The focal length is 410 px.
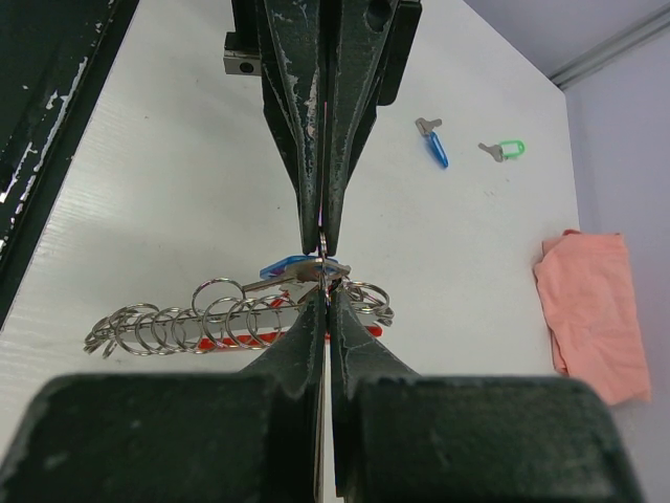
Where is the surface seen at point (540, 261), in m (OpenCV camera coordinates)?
(0.294, 0.012, 0.580)

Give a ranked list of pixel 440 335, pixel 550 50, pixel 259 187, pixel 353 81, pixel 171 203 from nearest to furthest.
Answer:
pixel 353 81, pixel 171 203, pixel 259 187, pixel 440 335, pixel 550 50

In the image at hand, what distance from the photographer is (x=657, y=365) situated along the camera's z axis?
0.559 meters

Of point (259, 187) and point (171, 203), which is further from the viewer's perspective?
point (259, 187)

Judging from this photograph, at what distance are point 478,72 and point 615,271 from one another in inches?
13.51

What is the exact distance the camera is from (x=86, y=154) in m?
0.277

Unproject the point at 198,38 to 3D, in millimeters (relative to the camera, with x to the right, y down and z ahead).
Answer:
(-118, -185, 349)

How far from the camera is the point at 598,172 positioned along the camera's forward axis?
27.89 inches

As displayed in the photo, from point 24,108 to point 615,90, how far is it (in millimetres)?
866

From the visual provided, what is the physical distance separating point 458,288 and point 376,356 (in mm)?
401

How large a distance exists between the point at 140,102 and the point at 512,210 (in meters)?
0.479

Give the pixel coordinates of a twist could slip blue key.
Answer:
(281, 265)

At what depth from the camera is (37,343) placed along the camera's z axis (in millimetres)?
237

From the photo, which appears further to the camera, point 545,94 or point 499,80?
point 545,94

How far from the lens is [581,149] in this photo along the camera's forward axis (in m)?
0.744

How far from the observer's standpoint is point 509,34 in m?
0.748

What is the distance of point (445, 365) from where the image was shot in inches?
16.67

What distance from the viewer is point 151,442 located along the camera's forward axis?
31mm
